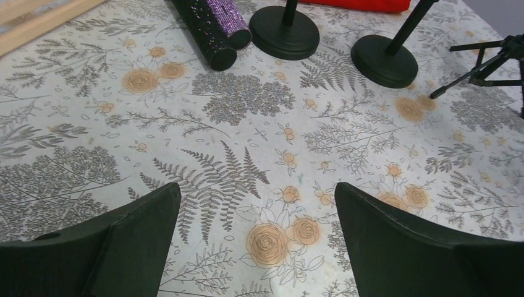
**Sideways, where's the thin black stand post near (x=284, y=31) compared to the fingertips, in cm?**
3.3cm to the right

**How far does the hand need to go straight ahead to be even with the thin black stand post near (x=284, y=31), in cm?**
30.6cm

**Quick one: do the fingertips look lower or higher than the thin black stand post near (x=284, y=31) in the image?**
lower

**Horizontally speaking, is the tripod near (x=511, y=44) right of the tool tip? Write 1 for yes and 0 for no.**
1

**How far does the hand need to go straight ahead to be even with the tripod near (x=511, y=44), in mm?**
272mm

